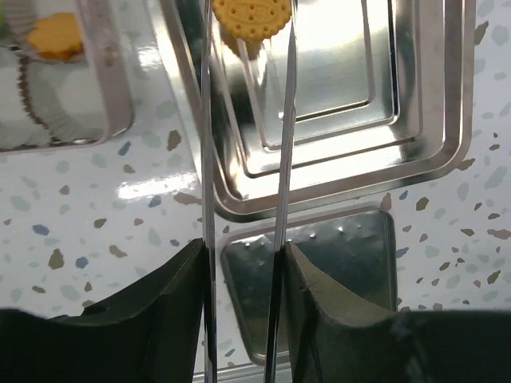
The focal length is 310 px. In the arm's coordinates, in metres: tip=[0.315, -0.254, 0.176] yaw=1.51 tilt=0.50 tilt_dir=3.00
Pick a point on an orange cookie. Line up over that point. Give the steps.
Orange cookie: at (56, 39)
Spot straight below the gripper: (241, 163)
Gap right in the image ~ -0.136 m
Gap up in the image ~ 0.103 m
Image right, in the arm's axes = (cos(yaw), sin(yaw)) = (cos(1.51), sin(1.51)) = (0.061, 0.998)
Image up, in the arm's axes = (-sin(yaw), cos(yaw)) = (-0.998, 0.061)
Move = gap right * image right + gap up * image up = -0.136 * (0.061, 0.998) + 0.103 * (-0.998, 0.061) = (-0.111, -0.129) m
New position = tip + move = (0.315, -0.254) + (-0.111, -0.129) = (0.204, -0.383) m
Distance to move = sqrt((-0.111)**2 + (-0.129)**2) = 0.170 m
Lined up before moving (within 0.02 m)? 0.170 >= 0.02, so no
